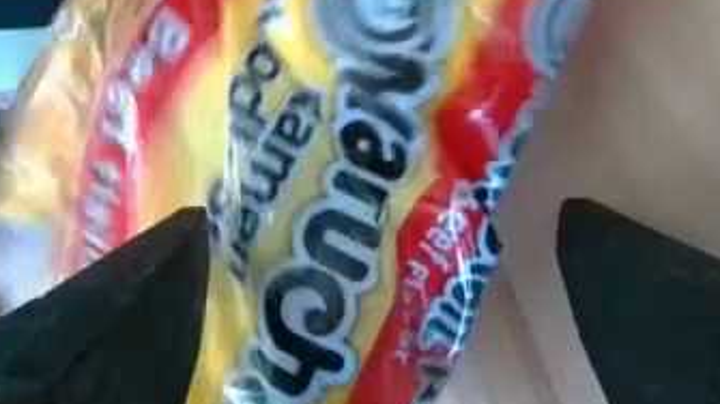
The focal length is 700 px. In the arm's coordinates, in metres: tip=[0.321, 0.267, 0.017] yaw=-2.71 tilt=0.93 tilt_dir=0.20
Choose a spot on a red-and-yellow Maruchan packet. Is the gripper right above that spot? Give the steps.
Red-and-yellow Maruchan packet: at (299, 65)
Going straight down, the gripper lands at: (396, 235)
Gap right in the picture ≈ -0.002 m
Gap up in the picture ≈ 0.027 m
Picture right, in the arm's axes = (cos(yaw), sin(yaw)) = (cos(-2.71), sin(-2.71)) = (-0.908, -0.418)
Picture up, in the arm's axes = (-sin(yaw), cos(yaw)) = (0.418, -0.908)
Move = gap right * picture right + gap up * picture up = -0.002 * (-0.908, -0.418) + 0.027 * (0.418, -0.908) = (0.013, -0.024) m
Target = tip + move = (0.321, 0.267) + (0.013, -0.024) = (0.334, 0.243) m
Length of the move = sqrt(0.013^2 + (-0.024)^2) = 0.027 m
Lined up (within 0.02 m)? 0.027 >= 0.02, so no
